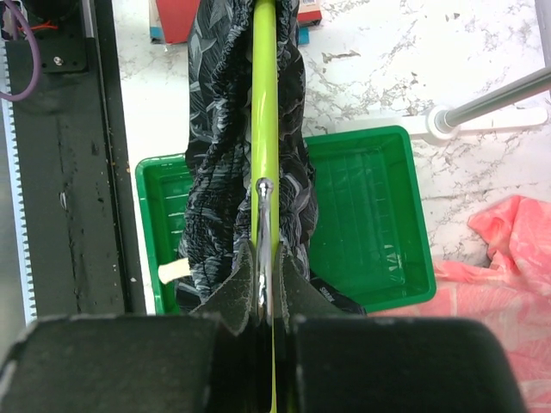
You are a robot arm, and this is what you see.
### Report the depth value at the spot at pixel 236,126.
7.5 inches.

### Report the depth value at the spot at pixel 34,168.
18.1 inches.

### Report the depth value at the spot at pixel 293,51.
7.5 inches.

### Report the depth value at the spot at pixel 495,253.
19.0 inches.

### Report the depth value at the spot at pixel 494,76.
22.3 inches.

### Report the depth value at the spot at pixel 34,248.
17.9 inches.

